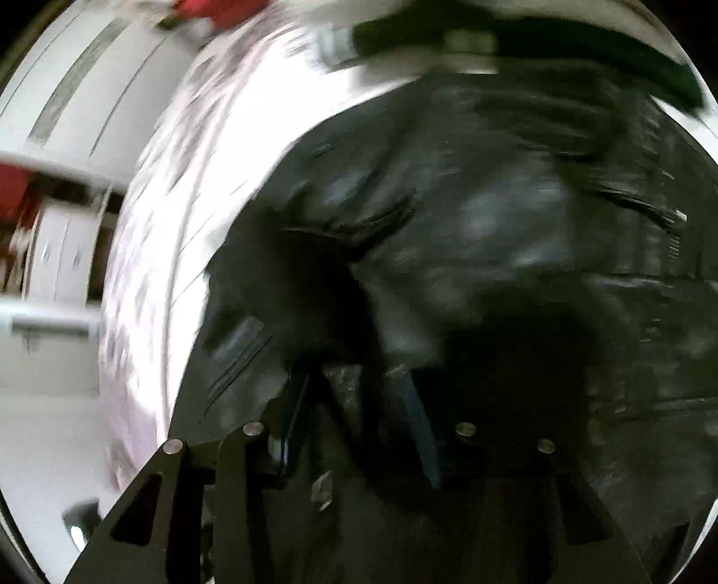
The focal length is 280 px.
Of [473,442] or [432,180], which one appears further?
[432,180]

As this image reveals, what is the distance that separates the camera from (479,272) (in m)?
0.089

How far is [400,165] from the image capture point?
0.348ft

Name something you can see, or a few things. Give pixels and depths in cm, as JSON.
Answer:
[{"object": "jacket", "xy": [471, 215], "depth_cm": 9.1}]

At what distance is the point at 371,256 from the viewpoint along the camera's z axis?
10.8 centimetres

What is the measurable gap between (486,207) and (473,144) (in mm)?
30

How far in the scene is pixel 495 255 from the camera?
0.086 m

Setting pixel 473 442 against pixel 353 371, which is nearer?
pixel 473 442

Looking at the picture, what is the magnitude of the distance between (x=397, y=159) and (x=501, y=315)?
0.252 ft

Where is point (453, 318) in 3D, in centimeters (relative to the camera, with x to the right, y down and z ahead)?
(3.1, 0.5, 9.2)

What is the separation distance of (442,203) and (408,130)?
0.042m

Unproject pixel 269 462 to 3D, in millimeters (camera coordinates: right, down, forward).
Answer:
(-26, 44, 63)

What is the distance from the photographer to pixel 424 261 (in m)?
0.098

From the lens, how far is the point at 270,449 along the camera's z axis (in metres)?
0.067

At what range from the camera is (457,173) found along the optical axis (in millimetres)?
95

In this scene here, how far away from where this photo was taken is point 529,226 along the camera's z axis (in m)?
0.080

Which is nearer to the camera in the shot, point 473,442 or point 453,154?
point 473,442

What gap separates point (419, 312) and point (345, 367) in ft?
0.115
